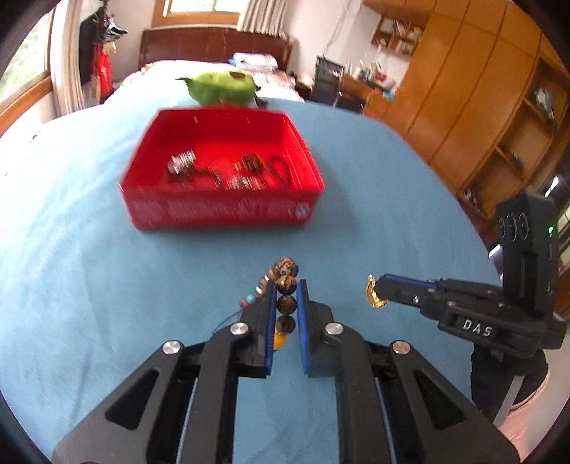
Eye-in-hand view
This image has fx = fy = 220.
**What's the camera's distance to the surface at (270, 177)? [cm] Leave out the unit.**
35.3

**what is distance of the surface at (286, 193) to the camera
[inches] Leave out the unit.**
10.3

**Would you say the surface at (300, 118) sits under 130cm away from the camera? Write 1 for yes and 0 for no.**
1

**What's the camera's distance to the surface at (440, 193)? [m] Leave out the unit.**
0.547

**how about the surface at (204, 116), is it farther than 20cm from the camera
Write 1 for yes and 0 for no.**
1

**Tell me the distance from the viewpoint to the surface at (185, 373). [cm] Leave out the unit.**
5.8

